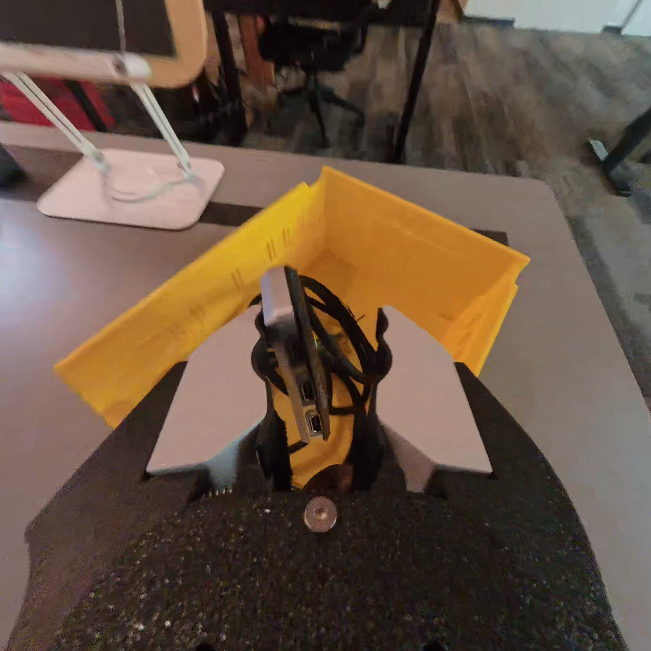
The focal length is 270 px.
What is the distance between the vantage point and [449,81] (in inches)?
90.41

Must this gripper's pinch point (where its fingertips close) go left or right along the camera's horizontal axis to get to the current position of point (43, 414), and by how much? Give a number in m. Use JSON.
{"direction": "left", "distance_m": 0.255}

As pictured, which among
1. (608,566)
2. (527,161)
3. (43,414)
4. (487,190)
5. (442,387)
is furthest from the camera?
(527,161)

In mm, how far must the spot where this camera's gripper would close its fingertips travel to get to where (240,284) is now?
143

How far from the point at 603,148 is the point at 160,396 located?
9.005 ft

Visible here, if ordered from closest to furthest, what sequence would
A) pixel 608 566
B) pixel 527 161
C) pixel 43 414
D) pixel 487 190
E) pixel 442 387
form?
pixel 442 387 < pixel 608 566 < pixel 43 414 < pixel 487 190 < pixel 527 161

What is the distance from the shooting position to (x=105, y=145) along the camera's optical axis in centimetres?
47.0

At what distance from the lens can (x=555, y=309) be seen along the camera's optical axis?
326mm

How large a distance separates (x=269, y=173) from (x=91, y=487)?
1.572 feet

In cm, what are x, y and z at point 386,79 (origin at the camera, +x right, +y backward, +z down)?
(51.5, -229.7, -206.6)

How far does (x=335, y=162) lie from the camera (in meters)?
0.463

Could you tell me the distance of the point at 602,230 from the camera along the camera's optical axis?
143.4 centimetres

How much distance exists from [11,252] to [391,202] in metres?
0.466

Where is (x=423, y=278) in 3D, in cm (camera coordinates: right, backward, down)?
(10.7, -29.7, -5.1)

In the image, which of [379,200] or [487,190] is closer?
[379,200]

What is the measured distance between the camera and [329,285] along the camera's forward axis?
33.2 cm

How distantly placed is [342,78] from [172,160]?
8.557 feet

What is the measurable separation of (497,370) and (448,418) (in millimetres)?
260

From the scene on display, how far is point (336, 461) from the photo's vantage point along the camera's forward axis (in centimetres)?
23.7

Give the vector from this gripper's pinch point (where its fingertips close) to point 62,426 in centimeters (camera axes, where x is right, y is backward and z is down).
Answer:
(-23.4, -10.0, 9.9)

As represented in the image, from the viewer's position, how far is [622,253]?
135.4 cm

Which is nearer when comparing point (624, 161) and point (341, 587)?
point (341, 587)

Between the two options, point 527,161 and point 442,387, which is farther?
point 527,161

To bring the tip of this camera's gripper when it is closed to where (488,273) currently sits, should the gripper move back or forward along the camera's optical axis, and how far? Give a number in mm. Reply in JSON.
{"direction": "forward", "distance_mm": 105}

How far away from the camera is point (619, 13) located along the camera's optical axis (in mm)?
2818

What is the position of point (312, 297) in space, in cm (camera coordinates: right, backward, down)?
(-1.4, -30.4, -3.1)

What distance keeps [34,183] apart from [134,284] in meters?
0.285
